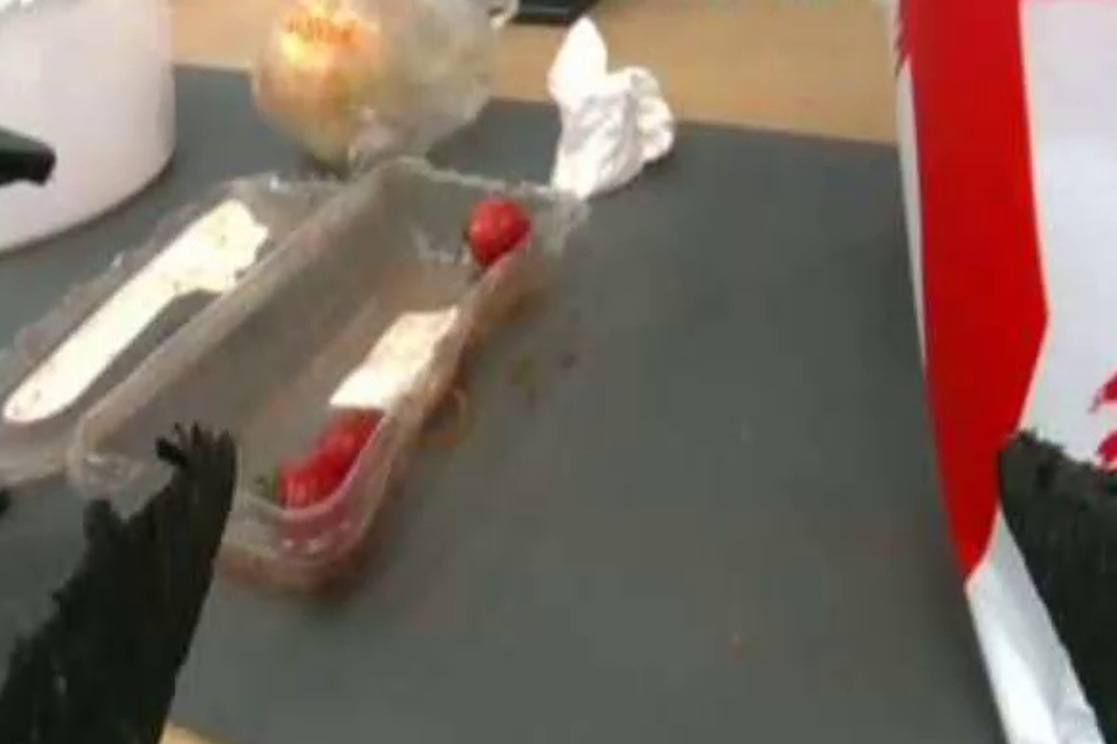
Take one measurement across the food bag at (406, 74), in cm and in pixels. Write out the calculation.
Real span: about 11.9 cm
Endpoints: (267, 41), (489, 95)
Apparent span = sqrt((489 - 267)^2 + (95 - 41)^2) = 228 px
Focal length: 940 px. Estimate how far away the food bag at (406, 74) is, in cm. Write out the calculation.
Distance from the camera = focal length * real span / apparent span = 940 * 11.9 / 228 = 49.1 cm
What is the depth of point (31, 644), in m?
0.079
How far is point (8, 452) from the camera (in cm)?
33.9
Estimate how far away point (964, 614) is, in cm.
26.3
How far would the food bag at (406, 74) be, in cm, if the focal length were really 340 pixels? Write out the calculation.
Distance from the camera = focal length * real span / apparent span = 340 * 11.9 / 228 = 17.7 cm
